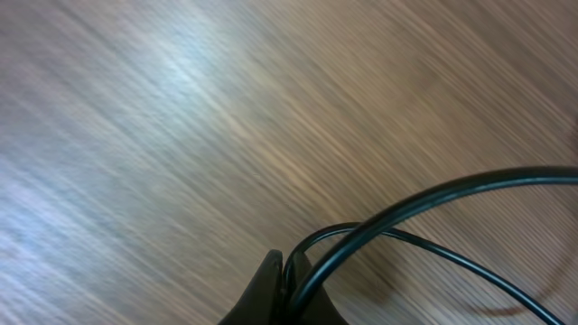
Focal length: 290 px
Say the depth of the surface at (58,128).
13.7 centimetres
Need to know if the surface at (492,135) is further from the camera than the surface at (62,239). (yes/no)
yes
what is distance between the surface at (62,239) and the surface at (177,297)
6.0 centimetres
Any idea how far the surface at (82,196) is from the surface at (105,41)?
7.5 centimetres
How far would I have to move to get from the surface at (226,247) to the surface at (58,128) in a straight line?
9.7 centimetres
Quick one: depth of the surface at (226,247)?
14.5 centimetres
